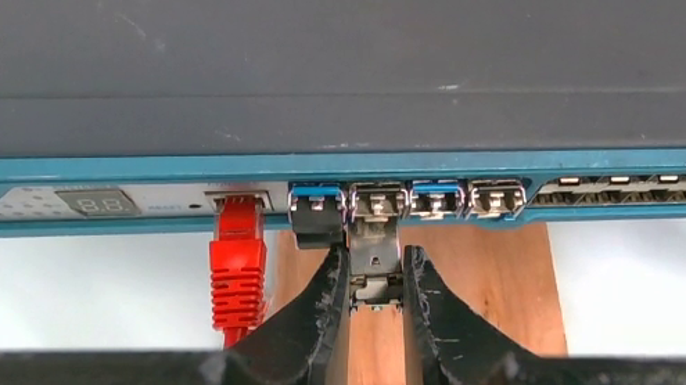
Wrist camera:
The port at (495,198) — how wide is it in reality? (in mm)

14 millimeters

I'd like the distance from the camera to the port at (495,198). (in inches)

5.3 inches

